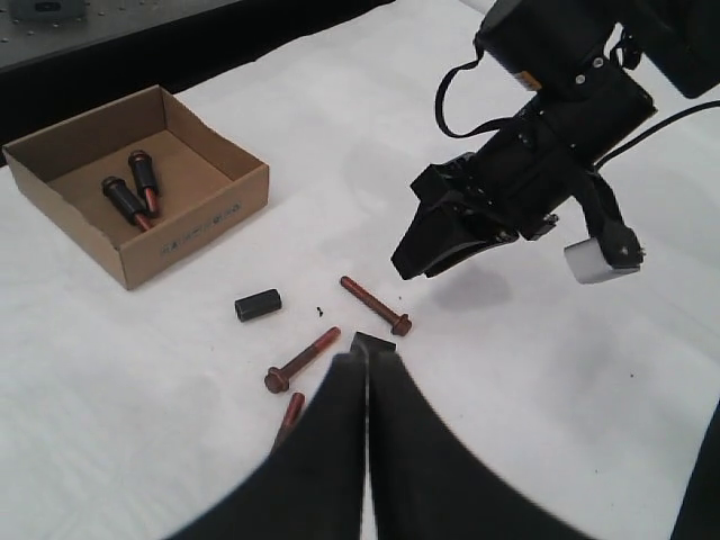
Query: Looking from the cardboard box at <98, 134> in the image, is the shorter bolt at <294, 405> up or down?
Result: Down
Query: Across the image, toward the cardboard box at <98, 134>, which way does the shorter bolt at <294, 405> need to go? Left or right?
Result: Left
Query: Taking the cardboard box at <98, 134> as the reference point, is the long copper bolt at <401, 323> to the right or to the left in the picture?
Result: Right
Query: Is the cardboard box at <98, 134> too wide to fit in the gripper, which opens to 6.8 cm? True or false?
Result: True
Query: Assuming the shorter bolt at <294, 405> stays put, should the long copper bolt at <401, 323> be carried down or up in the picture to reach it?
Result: Down
